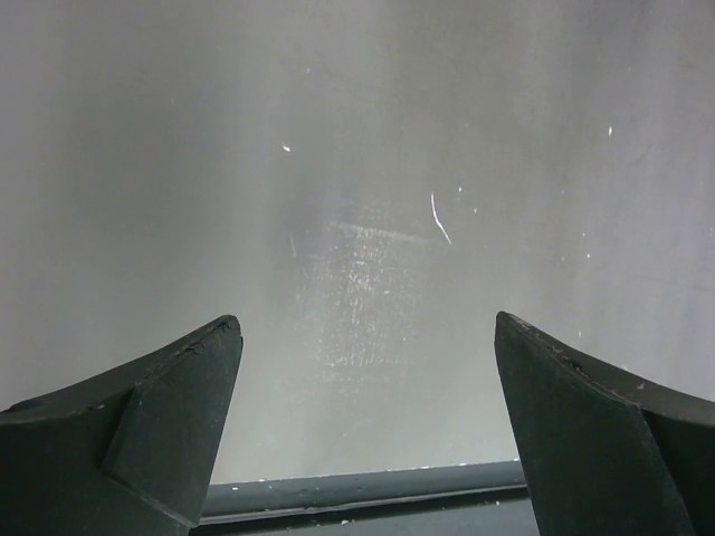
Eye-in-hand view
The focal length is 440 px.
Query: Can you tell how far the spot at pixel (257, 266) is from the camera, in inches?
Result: 10.8 inches
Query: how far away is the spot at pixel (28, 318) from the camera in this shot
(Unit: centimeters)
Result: 23.4 centimeters
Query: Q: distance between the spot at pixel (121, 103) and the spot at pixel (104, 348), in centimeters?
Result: 13.8 centimeters
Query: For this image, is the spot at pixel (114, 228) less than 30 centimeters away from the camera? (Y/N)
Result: Y
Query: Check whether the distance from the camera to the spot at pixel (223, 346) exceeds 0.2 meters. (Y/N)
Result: N
